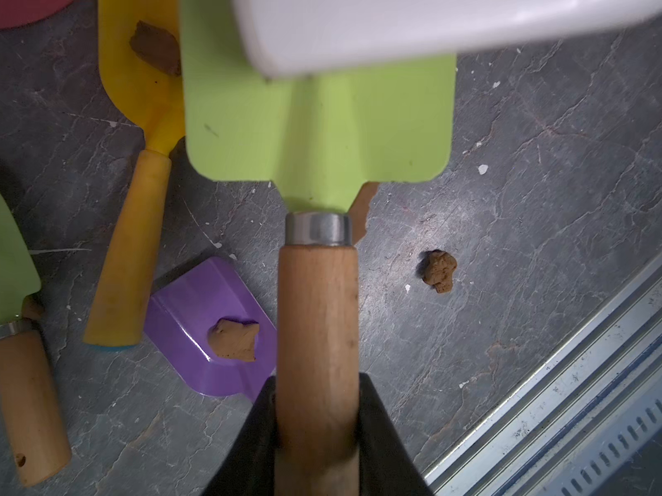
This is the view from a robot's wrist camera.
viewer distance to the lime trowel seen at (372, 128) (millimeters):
67
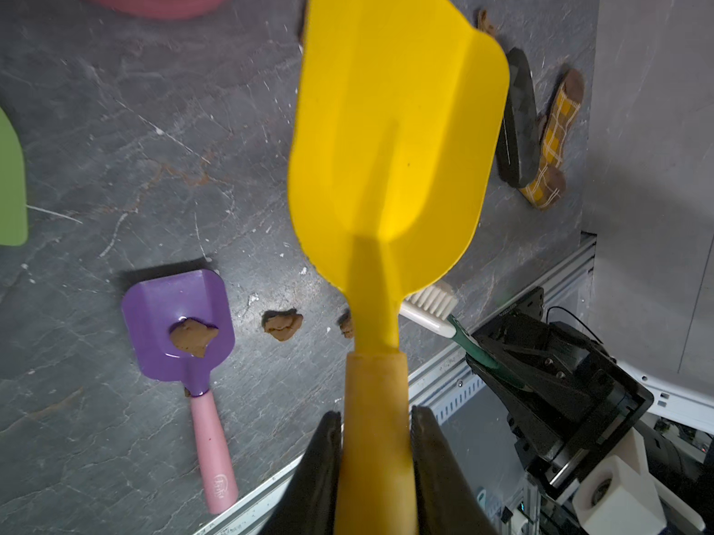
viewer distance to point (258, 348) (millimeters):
304
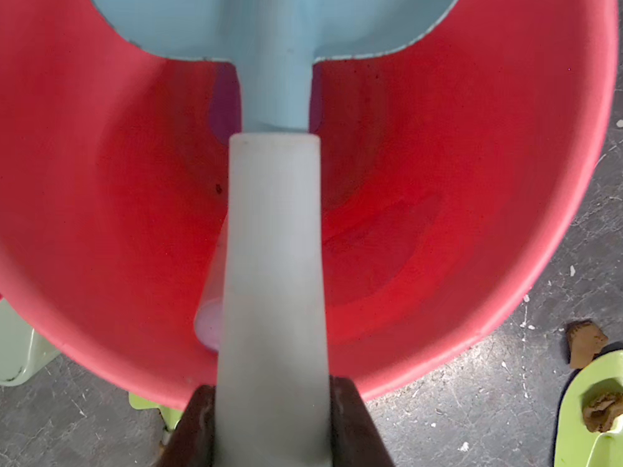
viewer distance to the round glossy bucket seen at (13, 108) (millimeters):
134
